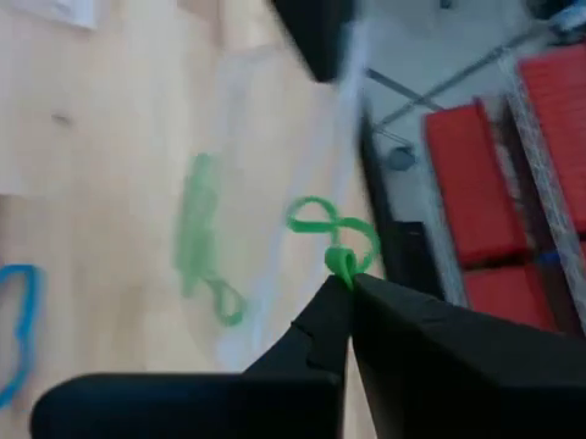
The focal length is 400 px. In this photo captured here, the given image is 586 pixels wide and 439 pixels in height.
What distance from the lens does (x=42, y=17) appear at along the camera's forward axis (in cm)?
28.9

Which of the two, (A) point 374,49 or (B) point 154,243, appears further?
(A) point 374,49

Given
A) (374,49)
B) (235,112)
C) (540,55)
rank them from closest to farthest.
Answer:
(235,112), (540,55), (374,49)

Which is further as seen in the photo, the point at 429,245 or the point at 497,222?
the point at 497,222

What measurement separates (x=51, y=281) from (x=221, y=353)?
4.88 inches

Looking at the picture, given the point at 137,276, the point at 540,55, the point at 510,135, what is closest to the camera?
the point at 137,276

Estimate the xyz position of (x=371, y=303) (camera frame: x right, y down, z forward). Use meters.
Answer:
(0.017, 0.018, 0.084)

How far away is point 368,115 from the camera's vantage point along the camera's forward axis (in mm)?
506

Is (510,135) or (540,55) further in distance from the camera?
(510,135)

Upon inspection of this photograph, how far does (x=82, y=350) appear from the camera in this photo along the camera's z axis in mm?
240

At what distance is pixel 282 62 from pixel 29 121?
0.902 ft

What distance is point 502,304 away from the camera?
1165 mm

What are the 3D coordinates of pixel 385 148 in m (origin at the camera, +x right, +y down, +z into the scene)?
(0.433, -0.334, 1.840)

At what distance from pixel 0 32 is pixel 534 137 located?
47.35 inches

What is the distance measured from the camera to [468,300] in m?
1.21

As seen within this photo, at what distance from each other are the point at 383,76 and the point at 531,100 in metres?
1.19

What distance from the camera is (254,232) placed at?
0.35 metres

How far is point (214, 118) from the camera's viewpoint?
0.36 m

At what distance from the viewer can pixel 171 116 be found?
0.33 m

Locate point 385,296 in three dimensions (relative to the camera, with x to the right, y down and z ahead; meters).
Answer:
(0.019, 0.016, 0.082)

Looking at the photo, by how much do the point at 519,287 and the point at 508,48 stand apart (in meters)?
0.73

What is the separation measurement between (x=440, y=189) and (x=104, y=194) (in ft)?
3.98

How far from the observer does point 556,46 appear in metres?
1.13
